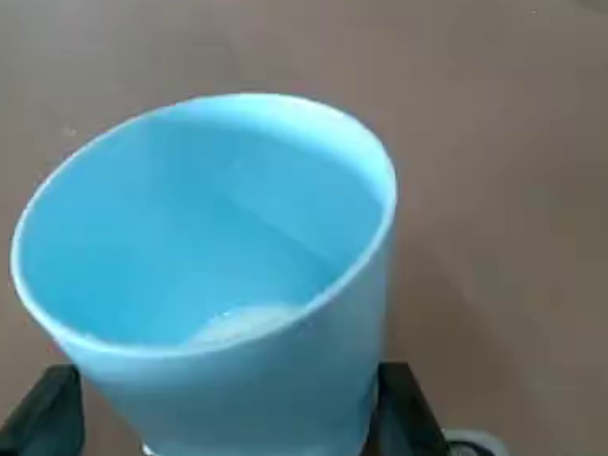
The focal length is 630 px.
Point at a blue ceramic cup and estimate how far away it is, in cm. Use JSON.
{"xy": [199, 255], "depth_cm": 16.0}
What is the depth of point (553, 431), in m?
0.16
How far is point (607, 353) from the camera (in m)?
0.17
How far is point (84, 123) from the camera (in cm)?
32.6
